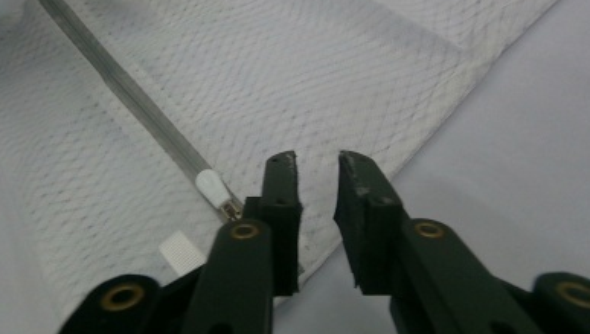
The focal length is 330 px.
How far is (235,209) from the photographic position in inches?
5.47

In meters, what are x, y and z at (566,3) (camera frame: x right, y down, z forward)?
(0.130, -0.078, 0.156)

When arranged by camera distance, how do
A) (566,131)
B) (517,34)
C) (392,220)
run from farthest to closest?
(517,34) > (566,131) > (392,220)

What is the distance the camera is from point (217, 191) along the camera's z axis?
5.91 inches

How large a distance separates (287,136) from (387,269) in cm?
9.4

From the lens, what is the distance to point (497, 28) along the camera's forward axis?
159mm

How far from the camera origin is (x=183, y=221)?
15.0 cm

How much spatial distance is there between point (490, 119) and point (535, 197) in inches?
1.45

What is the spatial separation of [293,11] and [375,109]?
0.086m

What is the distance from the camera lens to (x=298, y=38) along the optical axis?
0.609 feet

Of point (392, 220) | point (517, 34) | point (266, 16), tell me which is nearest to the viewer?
point (392, 220)

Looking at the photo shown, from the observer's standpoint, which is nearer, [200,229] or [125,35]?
[200,229]

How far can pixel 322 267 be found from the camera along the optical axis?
0.128m

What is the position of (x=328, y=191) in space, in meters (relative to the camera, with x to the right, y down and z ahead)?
(0.013, 0.010, 0.132)

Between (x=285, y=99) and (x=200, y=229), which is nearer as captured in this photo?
(x=200, y=229)

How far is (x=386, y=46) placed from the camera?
169mm

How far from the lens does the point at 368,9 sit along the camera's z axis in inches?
7.17

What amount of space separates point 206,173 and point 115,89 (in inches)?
3.59

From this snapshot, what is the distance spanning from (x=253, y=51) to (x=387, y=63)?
0.075 meters

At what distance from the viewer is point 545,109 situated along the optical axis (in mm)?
137

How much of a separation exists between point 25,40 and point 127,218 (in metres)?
0.179

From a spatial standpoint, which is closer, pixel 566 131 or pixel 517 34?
pixel 566 131

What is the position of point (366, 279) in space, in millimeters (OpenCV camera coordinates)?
(17, 26, 77)
